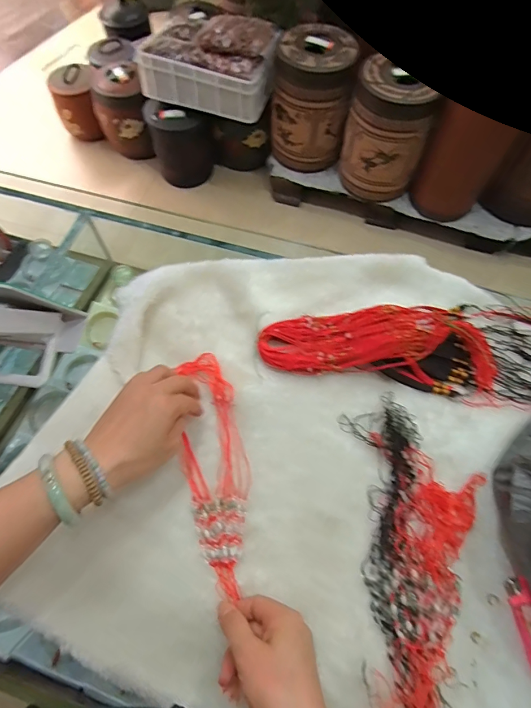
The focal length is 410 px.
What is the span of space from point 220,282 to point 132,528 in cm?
31.5

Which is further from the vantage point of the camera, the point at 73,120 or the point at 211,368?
the point at 73,120

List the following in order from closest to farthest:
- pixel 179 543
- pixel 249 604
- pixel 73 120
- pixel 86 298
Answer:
1. pixel 249 604
2. pixel 179 543
3. pixel 86 298
4. pixel 73 120

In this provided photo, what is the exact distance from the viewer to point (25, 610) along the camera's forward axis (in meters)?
0.38

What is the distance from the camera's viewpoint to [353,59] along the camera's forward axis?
4.393 ft

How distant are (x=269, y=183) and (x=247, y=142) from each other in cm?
19.2

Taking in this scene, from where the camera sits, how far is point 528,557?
0.38 metres

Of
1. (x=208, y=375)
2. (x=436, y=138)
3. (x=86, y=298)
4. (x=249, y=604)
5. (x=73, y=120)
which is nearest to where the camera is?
(x=249, y=604)

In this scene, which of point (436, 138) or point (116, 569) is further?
point (436, 138)

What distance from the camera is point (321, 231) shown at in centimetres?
177.8

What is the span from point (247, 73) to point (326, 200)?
55.6cm

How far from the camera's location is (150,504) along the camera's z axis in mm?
434

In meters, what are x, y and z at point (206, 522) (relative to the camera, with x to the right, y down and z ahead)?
(-0.061, 0.175, 0.419)

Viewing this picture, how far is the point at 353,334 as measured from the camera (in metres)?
0.48

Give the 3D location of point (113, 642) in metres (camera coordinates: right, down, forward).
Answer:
(-0.143, 0.270, 0.378)

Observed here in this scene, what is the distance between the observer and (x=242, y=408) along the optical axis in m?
0.47

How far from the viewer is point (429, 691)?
1.173 feet

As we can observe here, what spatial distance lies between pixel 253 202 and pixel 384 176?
58.0 centimetres

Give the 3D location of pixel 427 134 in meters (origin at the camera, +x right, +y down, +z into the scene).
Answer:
(0.553, -0.748, 1.389)

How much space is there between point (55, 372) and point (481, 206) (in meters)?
1.63

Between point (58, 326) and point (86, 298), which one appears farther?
point (86, 298)

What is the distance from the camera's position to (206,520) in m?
0.42

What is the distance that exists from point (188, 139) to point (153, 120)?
5.91 inches
